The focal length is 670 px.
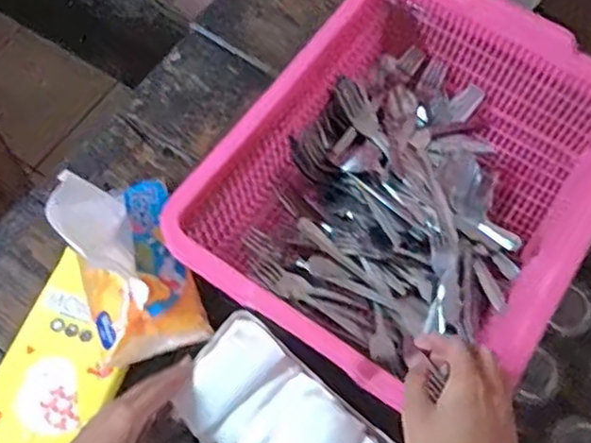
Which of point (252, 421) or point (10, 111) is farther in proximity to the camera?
point (10, 111)

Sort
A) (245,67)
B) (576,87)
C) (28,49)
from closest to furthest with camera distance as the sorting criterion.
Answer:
(576,87) → (245,67) → (28,49)

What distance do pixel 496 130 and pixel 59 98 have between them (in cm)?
128.7

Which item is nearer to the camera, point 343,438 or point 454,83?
point 343,438

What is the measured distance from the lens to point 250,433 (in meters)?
0.539

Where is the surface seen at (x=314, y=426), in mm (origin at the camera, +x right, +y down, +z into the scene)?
(15, 164, 533)

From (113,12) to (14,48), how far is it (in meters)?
0.280

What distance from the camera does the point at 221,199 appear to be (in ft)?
2.024

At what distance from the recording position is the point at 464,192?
641mm

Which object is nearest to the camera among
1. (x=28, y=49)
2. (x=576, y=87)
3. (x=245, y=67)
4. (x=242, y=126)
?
(x=242, y=126)

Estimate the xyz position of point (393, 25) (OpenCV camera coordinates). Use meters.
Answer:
(0.110, -0.221, 0.756)

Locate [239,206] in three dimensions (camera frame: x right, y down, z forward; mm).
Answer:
(-55, -15, 651)

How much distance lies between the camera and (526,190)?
699 mm

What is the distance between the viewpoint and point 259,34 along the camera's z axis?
78.7 centimetres

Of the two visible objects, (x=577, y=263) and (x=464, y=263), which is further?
(x=464, y=263)

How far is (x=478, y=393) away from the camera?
0.418m

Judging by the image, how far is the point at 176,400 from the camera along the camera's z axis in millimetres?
548

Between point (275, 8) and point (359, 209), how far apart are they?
305 millimetres

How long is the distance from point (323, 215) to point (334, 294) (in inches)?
3.16

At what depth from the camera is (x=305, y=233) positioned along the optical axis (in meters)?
0.634

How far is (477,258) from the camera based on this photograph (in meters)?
0.634

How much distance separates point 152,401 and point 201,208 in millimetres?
173

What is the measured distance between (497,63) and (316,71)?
0.202m
